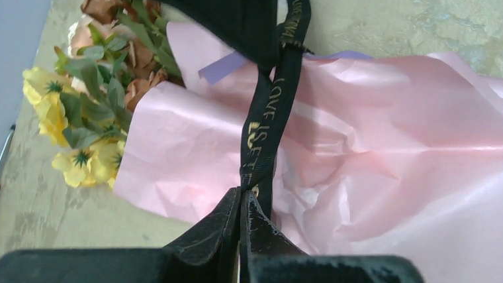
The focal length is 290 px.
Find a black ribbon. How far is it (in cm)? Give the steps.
Pixel: (274, 90)
Opposite edges: (253, 95), (292, 103)
Span in the image = √((292 - 253)² + (103 - 95)²) = 40 px
Real span ≈ 2.8 cm
Distance from the camera = focal length × real span / span in the image = 290 × 2.8 / 40 = 20.3 cm
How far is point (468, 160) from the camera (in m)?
0.169
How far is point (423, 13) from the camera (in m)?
0.248
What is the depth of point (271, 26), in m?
0.177
